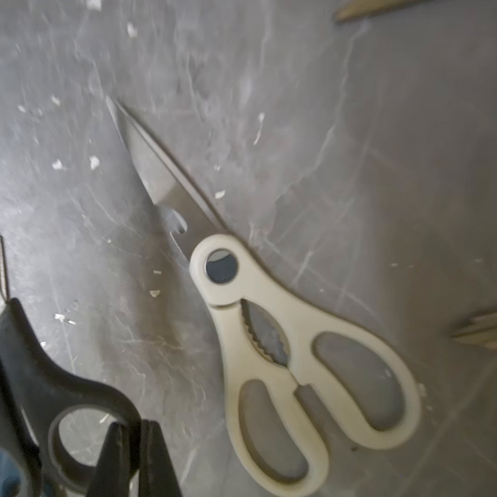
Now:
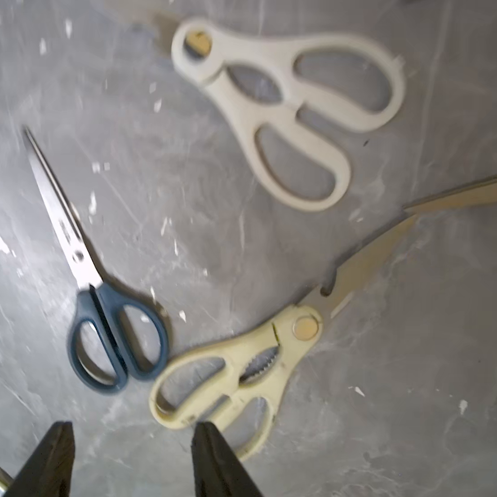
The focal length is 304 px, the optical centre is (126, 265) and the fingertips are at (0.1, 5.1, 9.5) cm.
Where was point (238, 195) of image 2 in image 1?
[200, 428]
